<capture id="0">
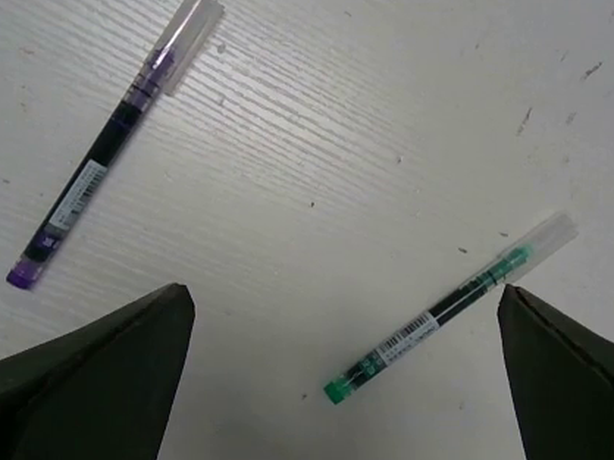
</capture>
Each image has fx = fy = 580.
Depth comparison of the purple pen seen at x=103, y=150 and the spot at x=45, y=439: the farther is the purple pen seen at x=103, y=150.
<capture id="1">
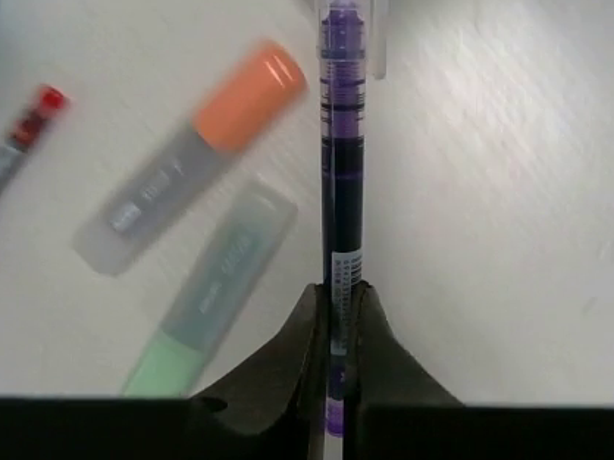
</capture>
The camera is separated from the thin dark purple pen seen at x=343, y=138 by 118 millimeters.
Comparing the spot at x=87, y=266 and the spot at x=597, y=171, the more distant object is the spot at x=87, y=266.
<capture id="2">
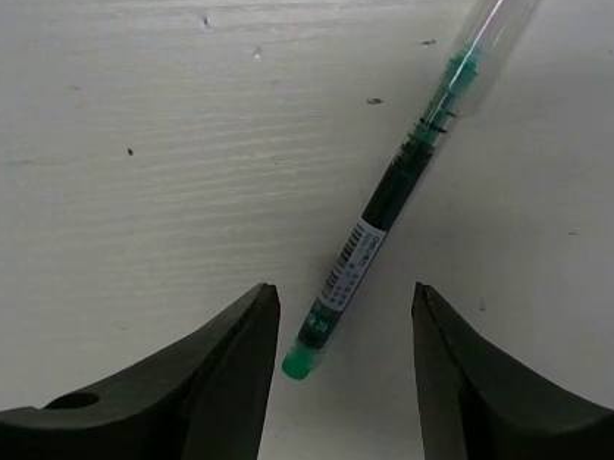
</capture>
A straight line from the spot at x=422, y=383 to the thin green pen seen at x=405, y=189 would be 60 millimeters long.
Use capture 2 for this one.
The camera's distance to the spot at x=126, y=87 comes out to 170 millimeters.
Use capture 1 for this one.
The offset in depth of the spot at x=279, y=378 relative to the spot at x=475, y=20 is -121 millimeters.
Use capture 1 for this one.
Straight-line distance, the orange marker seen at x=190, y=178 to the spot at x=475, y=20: 126 millimeters.
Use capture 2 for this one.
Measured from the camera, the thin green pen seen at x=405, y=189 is 166 millimeters away.
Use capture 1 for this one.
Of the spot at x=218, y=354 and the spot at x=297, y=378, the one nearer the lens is the spot at x=297, y=378.
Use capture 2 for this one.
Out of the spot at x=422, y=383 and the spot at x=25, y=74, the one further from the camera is the spot at x=25, y=74.
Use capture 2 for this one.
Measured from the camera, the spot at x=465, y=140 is 164 millimeters away.
